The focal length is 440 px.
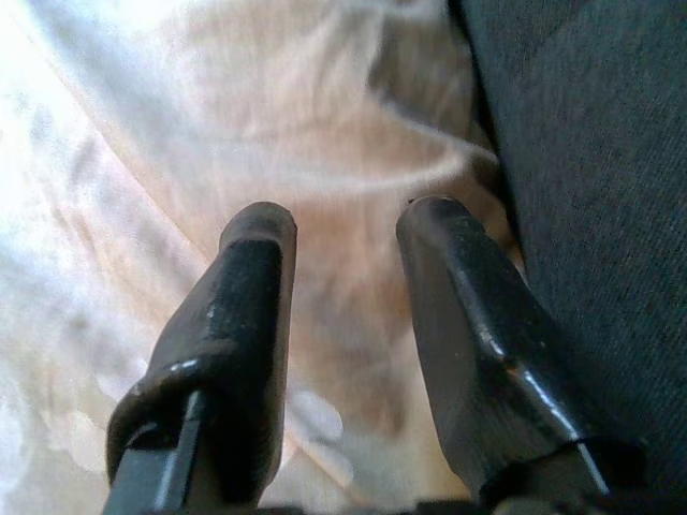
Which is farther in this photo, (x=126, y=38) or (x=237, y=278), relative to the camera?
(x=126, y=38)

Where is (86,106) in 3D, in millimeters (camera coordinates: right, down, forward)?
(-96, -54, 159)

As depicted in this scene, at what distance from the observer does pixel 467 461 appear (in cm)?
6.7

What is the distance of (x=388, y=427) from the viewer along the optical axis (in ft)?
0.443

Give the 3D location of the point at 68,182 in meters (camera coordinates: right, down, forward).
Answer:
(-0.100, -0.025, 0.154)

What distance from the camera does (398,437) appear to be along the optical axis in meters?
0.135

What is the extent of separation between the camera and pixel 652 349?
10.1 centimetres

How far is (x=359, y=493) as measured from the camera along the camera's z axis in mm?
133

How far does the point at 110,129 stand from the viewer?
0.156 m

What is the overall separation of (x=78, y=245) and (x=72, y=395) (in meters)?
0.053

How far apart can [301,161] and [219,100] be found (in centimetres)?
3.8

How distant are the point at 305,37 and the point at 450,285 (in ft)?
0.407

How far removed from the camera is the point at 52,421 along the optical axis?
0.493 ft

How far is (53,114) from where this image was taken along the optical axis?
160mm

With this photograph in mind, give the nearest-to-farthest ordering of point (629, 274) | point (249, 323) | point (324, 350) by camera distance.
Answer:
point (249, 323), point (629, 274), point (324, 350)

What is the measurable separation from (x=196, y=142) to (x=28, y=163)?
65 millimetres

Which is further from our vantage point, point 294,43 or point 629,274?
point 294,43

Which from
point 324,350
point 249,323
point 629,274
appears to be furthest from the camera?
point 324,350

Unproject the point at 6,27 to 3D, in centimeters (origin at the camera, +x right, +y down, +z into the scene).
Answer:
(-12.6, -8.4, 16.0)

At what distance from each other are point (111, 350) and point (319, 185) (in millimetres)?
92

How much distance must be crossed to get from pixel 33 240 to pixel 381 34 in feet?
0.486

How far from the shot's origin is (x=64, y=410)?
5.89 inches

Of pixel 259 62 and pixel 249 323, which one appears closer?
pixel 249 323
